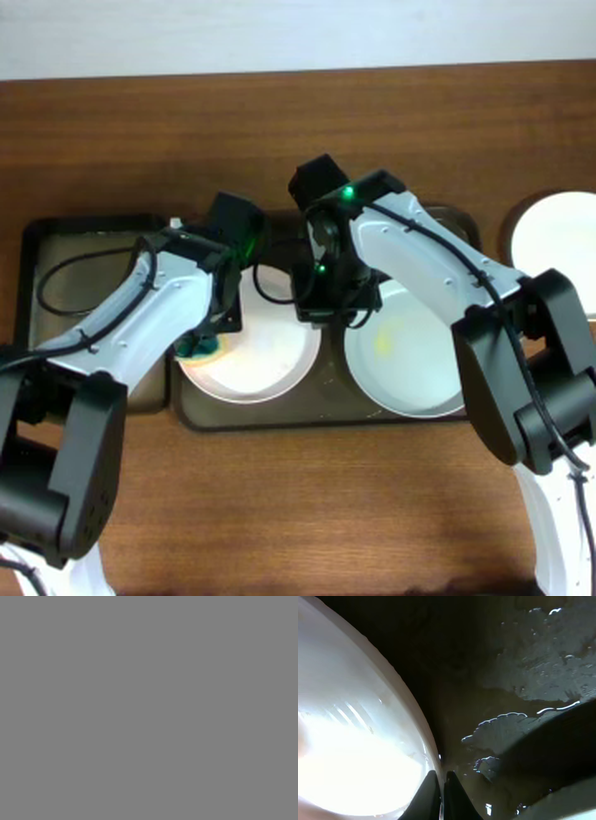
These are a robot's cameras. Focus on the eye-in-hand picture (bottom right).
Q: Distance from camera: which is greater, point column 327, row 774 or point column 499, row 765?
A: point column 327, row 774
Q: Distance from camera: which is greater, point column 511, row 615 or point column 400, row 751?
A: point column 400, row 751
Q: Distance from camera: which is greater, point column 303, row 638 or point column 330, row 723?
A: point column 330, row 723
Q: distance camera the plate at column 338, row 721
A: 0.105 m
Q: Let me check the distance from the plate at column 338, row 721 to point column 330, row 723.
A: 0.007 m
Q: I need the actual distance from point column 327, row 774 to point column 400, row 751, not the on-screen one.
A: 0.063 m
